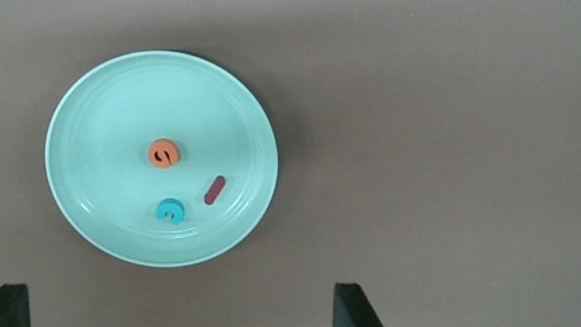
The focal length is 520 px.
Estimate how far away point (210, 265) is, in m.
0.491
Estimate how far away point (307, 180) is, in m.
0.467
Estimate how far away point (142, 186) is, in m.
0.465
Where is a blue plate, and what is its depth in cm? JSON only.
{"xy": [145, 213], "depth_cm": 47.1}
